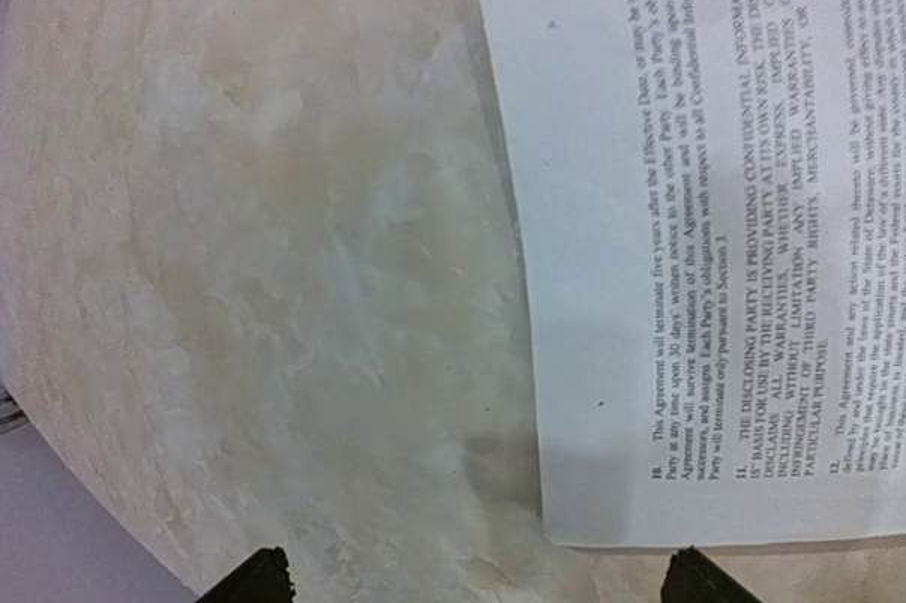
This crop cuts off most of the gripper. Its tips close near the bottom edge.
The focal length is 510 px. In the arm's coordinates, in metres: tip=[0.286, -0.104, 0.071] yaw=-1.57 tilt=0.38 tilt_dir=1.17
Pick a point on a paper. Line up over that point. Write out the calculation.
Paper: pixel (735, 135)
Going straight down, the gripper lands at: (551, 439)
Error right in the image ≈ 0.044 m
Error up in the image ≈ 0.089 m
Image right, in the arm's axes = (cos(yaw), sin(yaw)) = (cos(-1.57), sin(-1.57)) = (0.001, -1.000)
Image up, in the arm's axes = (-sin(yaw), cos(yaw)) = (1.000, 0.001)
Move = error right · image right + error up · image up = 0.044 · (0.001, -1.000) + 0.089 · (1.000, 0.001) = (0.089, -0.044) m
Goal = tip + move = (0.286, -0.104) + (0.089, -0.044) = (0.375, -0.148) m
Distance to move = √(0.089² + (-0.044)²) = 0.099 m
Already lined up (within 0.02 m)? 0.099 ≥ 0.02, so no
